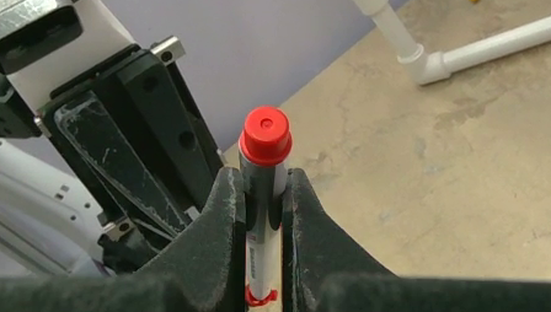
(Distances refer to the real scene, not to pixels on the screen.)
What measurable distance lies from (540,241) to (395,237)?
13.7 centimetres

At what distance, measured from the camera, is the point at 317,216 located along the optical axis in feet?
0.371

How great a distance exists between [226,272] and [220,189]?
45 mm

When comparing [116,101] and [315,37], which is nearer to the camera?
[116,101]

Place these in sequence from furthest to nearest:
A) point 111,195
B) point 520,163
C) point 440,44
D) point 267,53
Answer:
point 267,53 → point 440,44 → point 520,163 → point 111,195

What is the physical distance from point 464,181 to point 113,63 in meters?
0.382

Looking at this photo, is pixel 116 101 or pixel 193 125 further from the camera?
pixel 193 125

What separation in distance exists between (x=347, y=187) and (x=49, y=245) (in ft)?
1.691

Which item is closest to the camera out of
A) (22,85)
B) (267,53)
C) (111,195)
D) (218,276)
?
(218,276)

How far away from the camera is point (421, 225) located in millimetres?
525

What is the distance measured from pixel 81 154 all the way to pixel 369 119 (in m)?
0.483

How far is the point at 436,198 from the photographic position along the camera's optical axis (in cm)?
53.5

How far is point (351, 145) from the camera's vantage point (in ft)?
2.217

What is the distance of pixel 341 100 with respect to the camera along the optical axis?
75.5cm

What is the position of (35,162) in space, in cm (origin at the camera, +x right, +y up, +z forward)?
(-25.0, -0.7, 55.5)

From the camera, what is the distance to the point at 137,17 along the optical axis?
0.759 m

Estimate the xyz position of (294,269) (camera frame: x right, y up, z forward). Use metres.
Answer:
(0.003, -0.018, 0.085)

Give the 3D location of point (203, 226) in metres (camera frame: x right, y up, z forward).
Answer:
(-0.014, -0.013, 0.104)

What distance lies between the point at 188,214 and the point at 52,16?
111 mm

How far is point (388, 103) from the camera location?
684 mm

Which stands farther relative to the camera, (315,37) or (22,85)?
(315,37)

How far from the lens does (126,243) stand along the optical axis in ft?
1.754

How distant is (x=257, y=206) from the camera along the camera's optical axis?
124 mm
